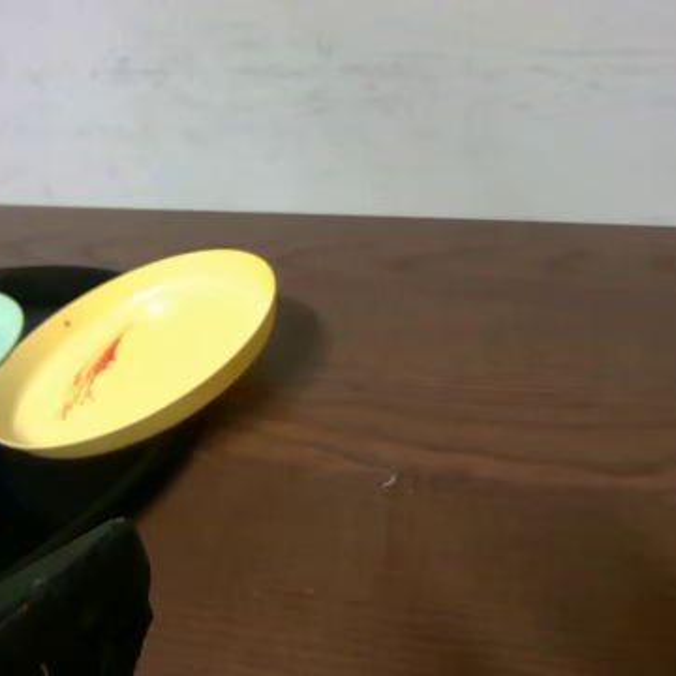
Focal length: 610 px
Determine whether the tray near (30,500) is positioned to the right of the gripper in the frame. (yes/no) No.
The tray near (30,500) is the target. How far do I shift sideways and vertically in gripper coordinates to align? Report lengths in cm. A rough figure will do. left 20; down 13
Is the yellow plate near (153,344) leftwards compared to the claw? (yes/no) Yes.
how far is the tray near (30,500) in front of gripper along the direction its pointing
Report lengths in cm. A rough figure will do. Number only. 17
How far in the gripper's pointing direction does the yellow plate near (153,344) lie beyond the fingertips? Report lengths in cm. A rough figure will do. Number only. 28
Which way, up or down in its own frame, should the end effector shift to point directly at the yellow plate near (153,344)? down
